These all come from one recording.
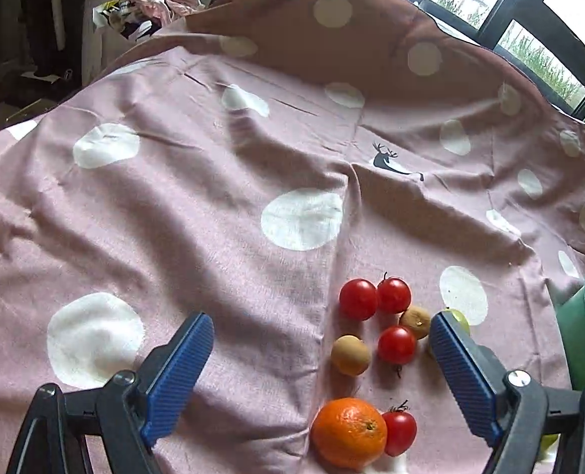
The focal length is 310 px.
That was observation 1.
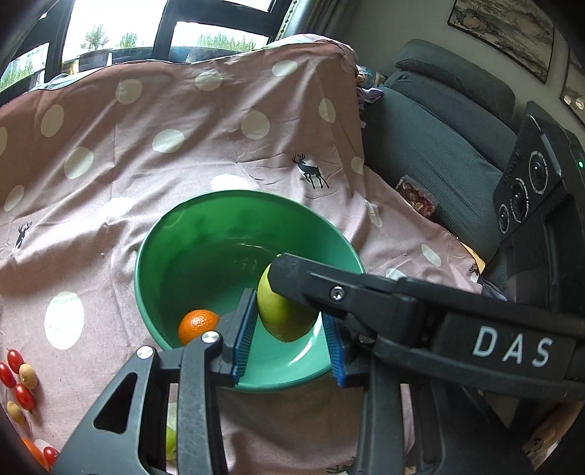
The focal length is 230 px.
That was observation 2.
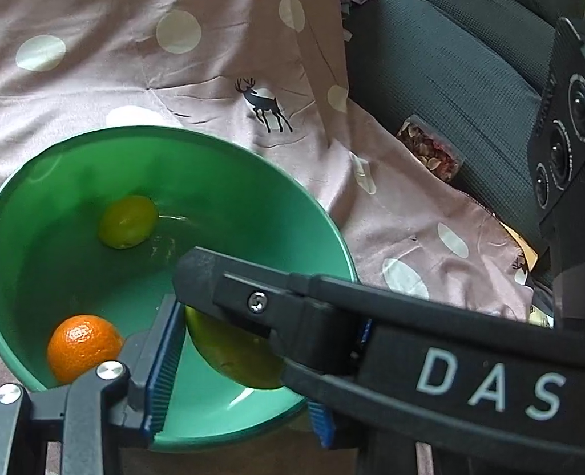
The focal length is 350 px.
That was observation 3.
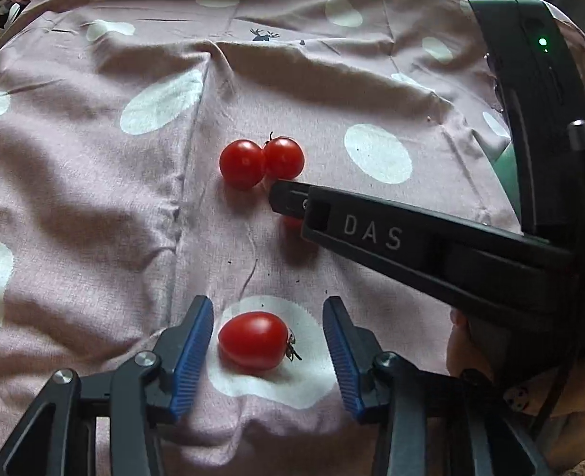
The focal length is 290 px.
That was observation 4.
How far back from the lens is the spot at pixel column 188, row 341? 8.8 cm
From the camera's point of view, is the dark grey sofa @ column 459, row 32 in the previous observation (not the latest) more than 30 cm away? Yes
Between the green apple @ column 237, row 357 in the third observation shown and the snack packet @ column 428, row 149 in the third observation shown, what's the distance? 53.0 cm
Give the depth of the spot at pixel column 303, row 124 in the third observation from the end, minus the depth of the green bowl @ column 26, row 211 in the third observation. 31.7 cm
